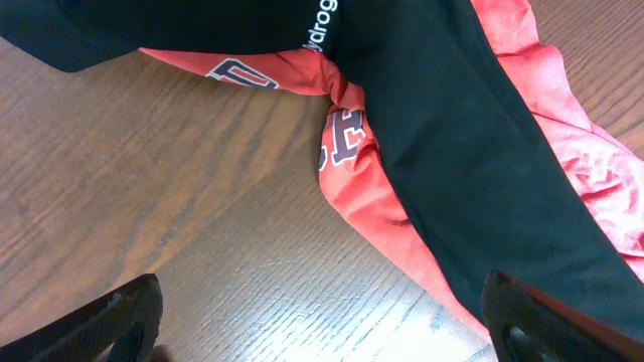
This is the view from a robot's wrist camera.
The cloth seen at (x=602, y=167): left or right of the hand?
Right
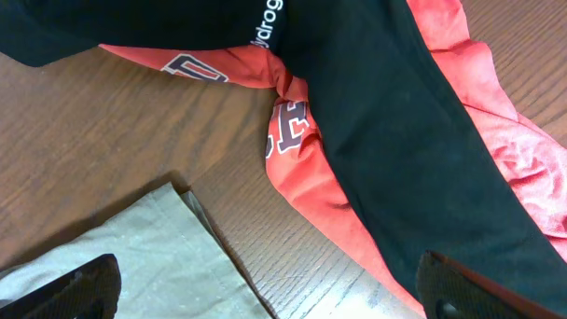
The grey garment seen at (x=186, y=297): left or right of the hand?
Left
